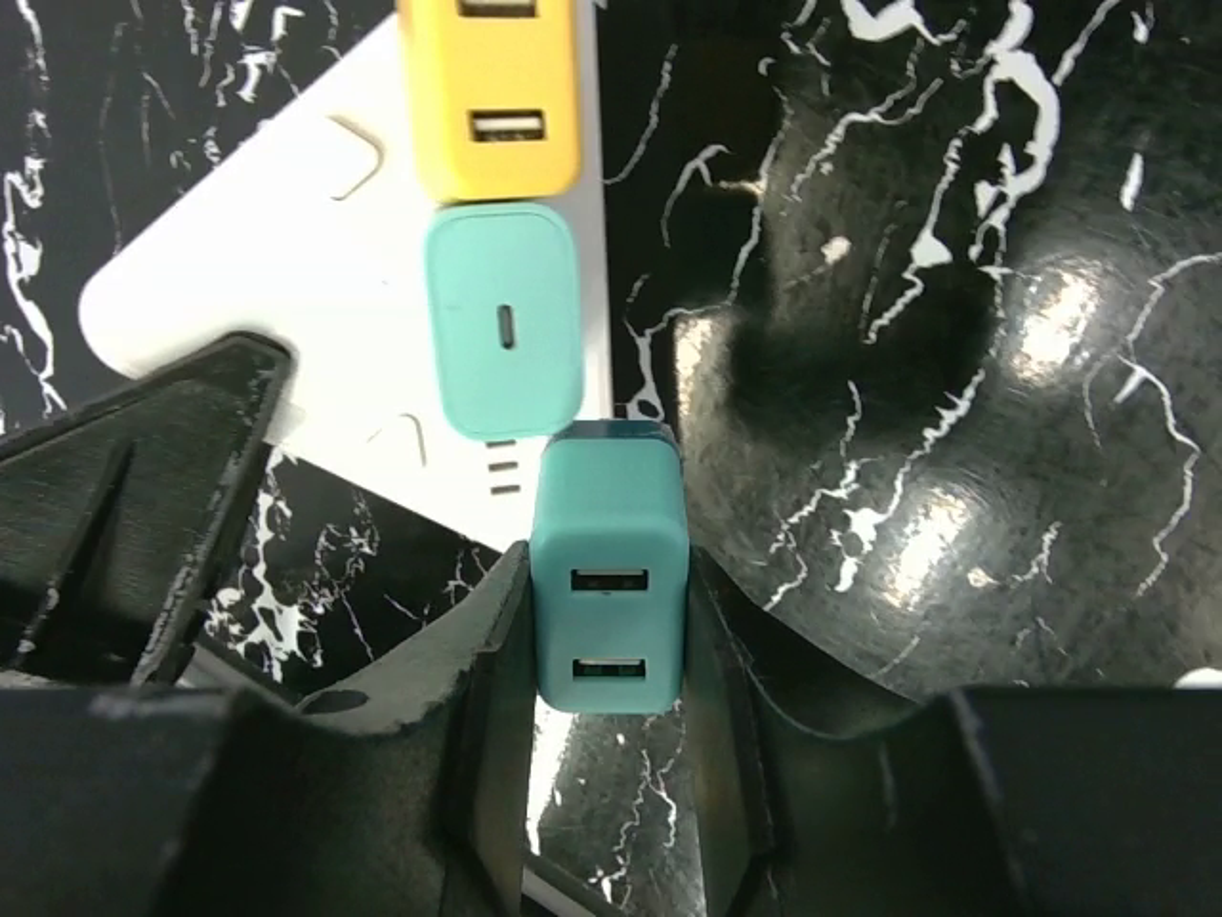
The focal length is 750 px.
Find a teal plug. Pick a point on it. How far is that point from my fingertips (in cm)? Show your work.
Where the fingertips would meet: at (609, 564), depth ~ 14.9 cm
Teal plug: at (608, 539), depth ~ 12.2 cm
Ahead = object depth - fingertip depth = 12.2 - 14.9 = -2.7 cm
Right of the fingertips ~ 0.0 cm
Down from the fingertips ~ -0.8 cm
Straight-line distance = sqrt(ahead**2 + right**2 + down**2) = sqrt((-2.7)**2 + 0.0**2 + (-0.8)**2) = 2.8 cm
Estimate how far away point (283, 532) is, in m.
0.30
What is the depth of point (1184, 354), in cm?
15.5
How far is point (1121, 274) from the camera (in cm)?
15.5
